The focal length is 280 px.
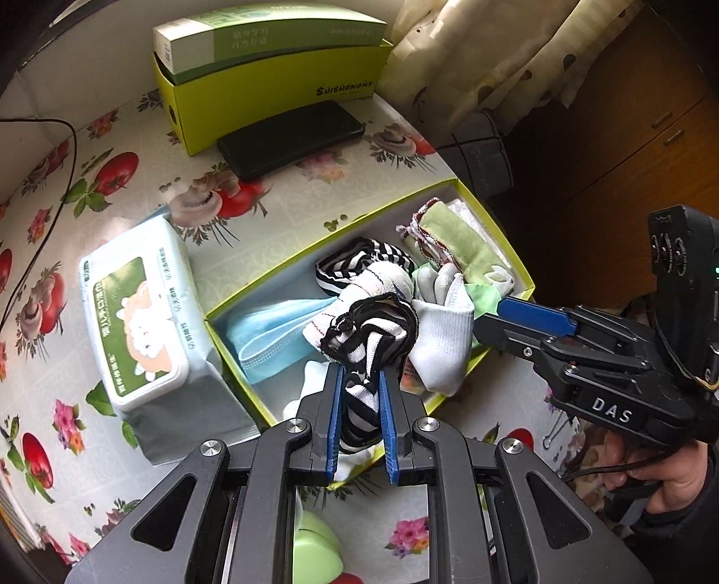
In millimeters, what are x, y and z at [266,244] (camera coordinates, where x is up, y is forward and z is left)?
(50, 230, 80)

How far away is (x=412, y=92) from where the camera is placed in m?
0.322

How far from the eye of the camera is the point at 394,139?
1.018ft

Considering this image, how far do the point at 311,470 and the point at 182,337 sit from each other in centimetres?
11.7

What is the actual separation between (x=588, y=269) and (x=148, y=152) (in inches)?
44.25

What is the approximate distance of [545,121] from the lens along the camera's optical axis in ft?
1.811

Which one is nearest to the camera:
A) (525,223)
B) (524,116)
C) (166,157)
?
(166,157)

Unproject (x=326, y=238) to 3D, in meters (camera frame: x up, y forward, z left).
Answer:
(0.049, 0.209, 0.024)

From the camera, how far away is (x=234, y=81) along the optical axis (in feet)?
0.597

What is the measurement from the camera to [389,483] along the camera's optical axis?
20.4 centimetres

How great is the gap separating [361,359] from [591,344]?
6.28 inches

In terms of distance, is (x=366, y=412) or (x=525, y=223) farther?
(x=525, y=223)

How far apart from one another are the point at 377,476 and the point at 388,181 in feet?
0.969

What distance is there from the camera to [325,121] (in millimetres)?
276

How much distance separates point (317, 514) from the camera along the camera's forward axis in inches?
7.14

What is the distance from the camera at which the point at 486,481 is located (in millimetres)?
64

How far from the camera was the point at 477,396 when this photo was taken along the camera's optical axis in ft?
0.809

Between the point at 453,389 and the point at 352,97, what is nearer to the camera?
the point at 453,389

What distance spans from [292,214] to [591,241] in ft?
2.982

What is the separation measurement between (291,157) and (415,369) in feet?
0.775

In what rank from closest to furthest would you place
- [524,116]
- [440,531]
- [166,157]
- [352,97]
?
[440,531] → [166,157] → [352,97] → [524,116]

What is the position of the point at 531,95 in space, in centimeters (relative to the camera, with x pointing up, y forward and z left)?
(56.1, 47.7, -47.2)

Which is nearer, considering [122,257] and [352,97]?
[122,257]
